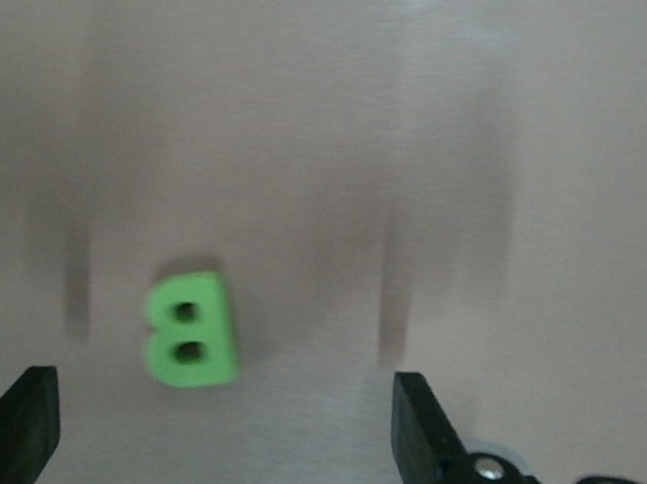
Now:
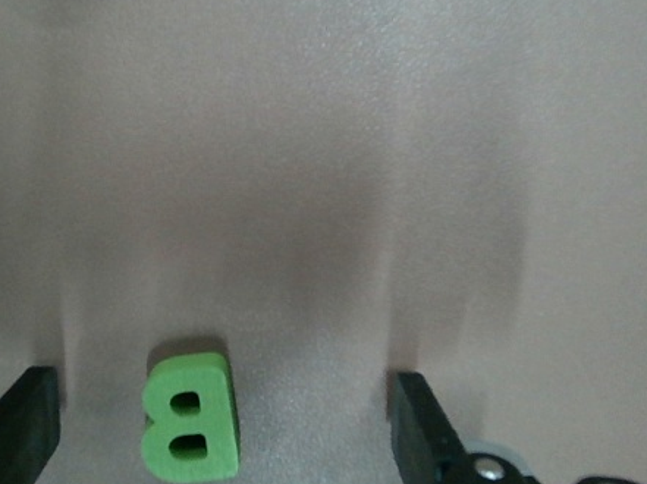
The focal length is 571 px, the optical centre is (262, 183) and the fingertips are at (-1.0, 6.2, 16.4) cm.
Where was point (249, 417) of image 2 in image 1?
[248, 332]
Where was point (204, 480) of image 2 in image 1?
[204, 385]
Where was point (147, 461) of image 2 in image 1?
[149, 365]
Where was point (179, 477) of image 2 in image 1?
[179, 381]
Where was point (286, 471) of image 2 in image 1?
[282, 384]
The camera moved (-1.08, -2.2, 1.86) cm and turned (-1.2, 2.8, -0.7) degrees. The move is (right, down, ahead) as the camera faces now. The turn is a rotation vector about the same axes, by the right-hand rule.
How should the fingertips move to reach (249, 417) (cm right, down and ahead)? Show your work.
Same point in image 1: (248, 332)
Lens distortion: small
Corrected for the turn = (248, 332) rotated by (1.2, -2.8, 0.7) degrees = (218, 319)
Disparity in y = 319 - 417 = -98 px
Pixels from centre = 319 - 183 = 136 px
Depth = (focal length · move down - pixels from centre · move ahead) / disparity = (571 · (-2.2) - 136 · 1.86) / (-98) = (-1256.2 - 252.96) / (-98) = -1509.16 / (-98) = 15.4 cm
Right of the camera = (x - centre x) · depth / focal length = (249 - 262) · 15.4 / 571 = -0.4 cm
Down from the camera = (y - centre y) · depth / focal length = (417 - 183) · 15.4 / 571 = 6.3 cm
From the fingertips = (right, down, depth) - fingertips = (-0.4, 6.3, 15.4) - (-1.0, 6.2, 16.4) = (0.6, 0.1, -1.0) cm
If I closed now, would that point be between the fingertips? yes
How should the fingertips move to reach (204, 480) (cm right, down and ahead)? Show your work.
Same point in image 1: (204, 385)
Lens distortion: small
Corrected for the turn = (204, 385) rotated by (1.2, -2.8, 0.7) degrees = (174, 372)
Disparity in y = 372 - 480 = -108 px
Pixels from centre = 372 - 183 = 189 px
Depth = (focal length · move down - pixels from centre · move ahead) / disparity = (571 · (-2.2) - 189 · 1.86) / (-108) = (-1256.2 - 351.54) / (-108) = -1607.74 / (-108) = 14.9 cm
Right of the camera = (x - centre x) · depth / focal length = (204 - 262) · 14.9 / 571 = -1.5 cm
Down from the camera = (y - centre y) · depth / focal length = (480 - 183) · 14.9 / 571 = 7.8 cm
From the fingertips = (right, down, depth) - fingertips = (-1.5, 7.8, 14.9) - (-1.0, 6.2, 16.4) = (-0.5, 1.6, -1.5) cm
If I closed now, would that point be between the fingertips? maybe
